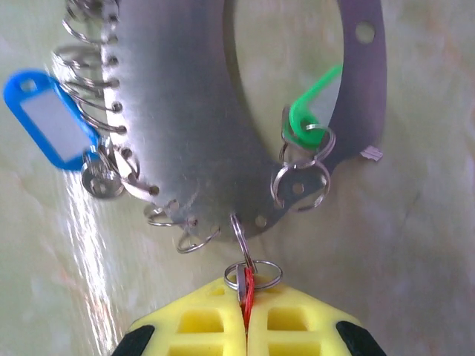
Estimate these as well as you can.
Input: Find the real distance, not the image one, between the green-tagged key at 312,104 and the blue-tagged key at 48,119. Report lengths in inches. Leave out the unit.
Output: 4.6
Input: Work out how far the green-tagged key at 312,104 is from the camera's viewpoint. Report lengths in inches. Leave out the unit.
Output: 5.4
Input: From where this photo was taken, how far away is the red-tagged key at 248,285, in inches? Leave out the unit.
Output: 3.2
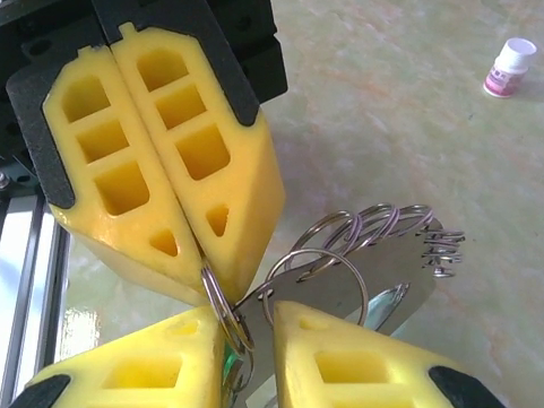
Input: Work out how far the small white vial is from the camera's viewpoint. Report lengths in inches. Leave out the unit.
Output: 15.7
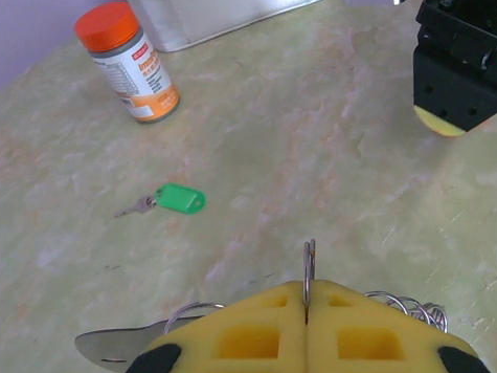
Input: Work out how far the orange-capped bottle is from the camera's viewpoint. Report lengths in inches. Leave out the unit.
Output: 14.3
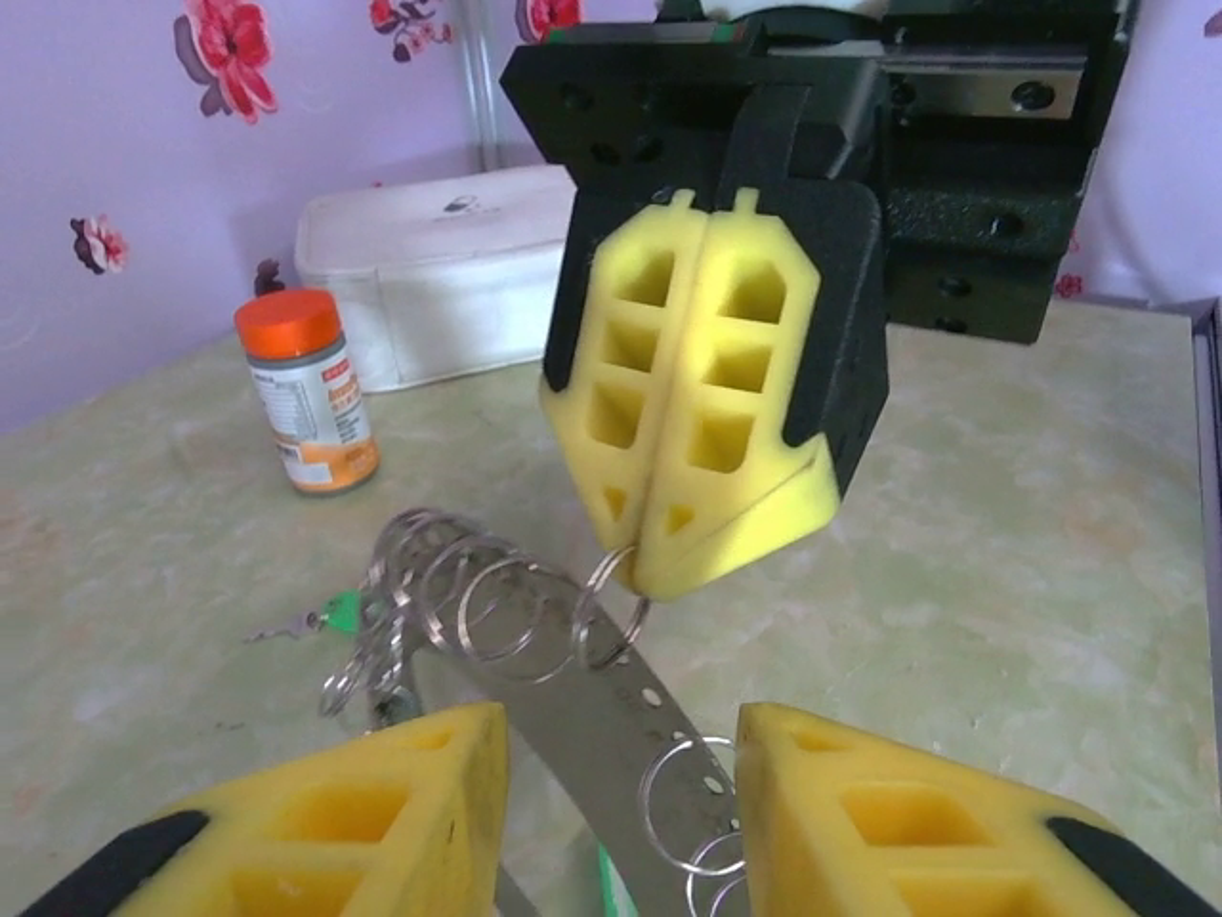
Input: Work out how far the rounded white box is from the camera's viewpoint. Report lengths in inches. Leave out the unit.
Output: 20.2
